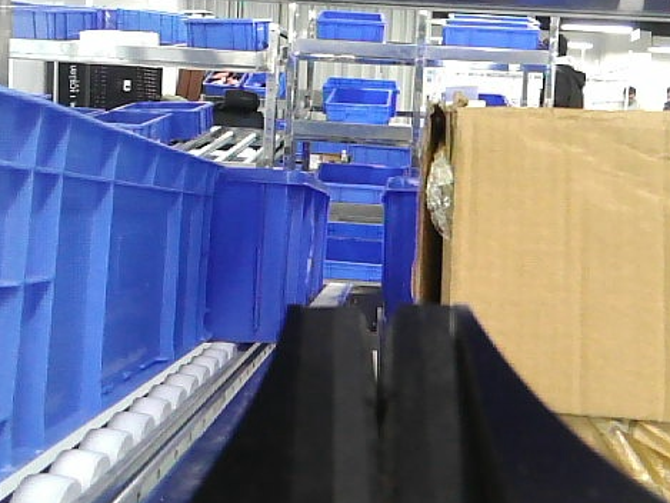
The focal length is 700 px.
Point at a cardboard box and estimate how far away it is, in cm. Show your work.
Pixel: (635, 259)
Edges: (638, 419), (640, 111)
Size in the image = sqrt((640 - 638)^2 + (419 - 111)^2) = 308 px
Real size: about 15.6 cm
Distance from the camera = focal length * real size / size in the image = 700 * 15.6 / 308 = 35.5 cm
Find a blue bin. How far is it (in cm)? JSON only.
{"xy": [65, 302], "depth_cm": 35.9}
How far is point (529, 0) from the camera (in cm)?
108.4
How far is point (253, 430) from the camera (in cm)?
8.1
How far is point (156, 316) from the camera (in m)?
0.511
